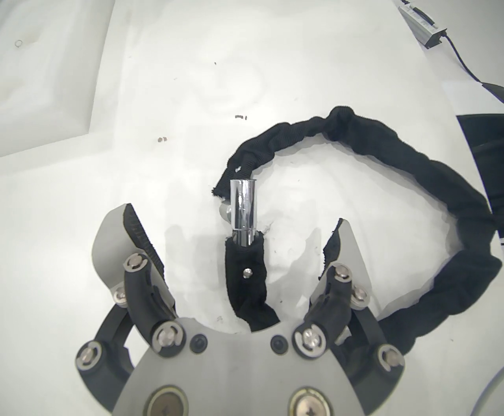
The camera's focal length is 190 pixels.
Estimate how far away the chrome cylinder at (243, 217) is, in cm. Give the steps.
Real span: about 4.3 cm
Edges: (243, 179), (244, 246)
Apparent span = sqrt((244 - 243)^2 + (246 - 179)^2) = 67 px
Distance from the camera = focal length * real span / apparent span = 190 * 4.3 / 67 = 12.2 cm
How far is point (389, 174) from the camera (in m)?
0.16
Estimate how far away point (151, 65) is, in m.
0.21
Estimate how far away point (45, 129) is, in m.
0.18
